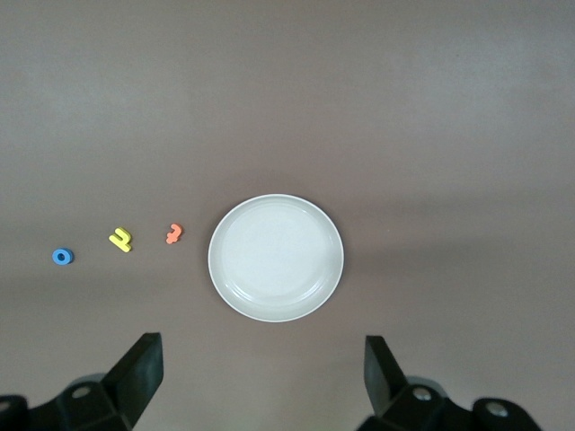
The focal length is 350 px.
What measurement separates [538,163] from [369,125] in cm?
27.0

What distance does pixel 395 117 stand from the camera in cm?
49.7

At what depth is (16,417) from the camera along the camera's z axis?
9.6 cm

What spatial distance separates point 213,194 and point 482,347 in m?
0.51

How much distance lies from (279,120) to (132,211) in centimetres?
25.1

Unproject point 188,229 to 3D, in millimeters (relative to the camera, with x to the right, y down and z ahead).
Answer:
(-151, 19, 517)

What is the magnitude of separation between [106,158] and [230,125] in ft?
0.60

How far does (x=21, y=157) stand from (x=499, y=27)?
691 mm

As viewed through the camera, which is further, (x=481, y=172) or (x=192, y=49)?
(x=481, y=172)

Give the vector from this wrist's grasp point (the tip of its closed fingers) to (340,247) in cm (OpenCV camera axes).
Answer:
(8.5, -1.5, 34.9)

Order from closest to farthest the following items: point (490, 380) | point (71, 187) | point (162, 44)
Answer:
point (162, 44), point (71, 187), point (490, 380)

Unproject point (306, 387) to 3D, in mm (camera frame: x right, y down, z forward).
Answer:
(29, 290, 588)

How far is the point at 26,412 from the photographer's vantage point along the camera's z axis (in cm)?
10.4

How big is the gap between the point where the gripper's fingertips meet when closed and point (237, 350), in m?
0.44

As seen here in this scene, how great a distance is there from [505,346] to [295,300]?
0.38 m

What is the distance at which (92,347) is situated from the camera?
0.55m

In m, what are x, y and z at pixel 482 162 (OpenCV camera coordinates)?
(0.290, -0.081, 0.518)

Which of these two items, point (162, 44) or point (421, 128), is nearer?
point (162, 44)

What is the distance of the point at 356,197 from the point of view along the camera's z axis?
1.705 ft

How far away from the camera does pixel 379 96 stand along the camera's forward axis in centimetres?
48.9

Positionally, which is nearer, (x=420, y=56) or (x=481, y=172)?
(x=420, y=56)

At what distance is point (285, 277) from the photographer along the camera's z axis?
53.7cm

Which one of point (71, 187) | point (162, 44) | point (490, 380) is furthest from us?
point (490, 380)

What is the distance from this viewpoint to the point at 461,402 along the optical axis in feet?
2.00

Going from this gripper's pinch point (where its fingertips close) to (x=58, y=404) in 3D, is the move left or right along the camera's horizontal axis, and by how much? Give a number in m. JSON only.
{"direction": "left", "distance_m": 0.057}

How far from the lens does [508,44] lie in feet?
1.58

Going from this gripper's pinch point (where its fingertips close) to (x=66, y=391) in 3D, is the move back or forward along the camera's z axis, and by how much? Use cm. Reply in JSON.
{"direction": "back", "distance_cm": 5.9}
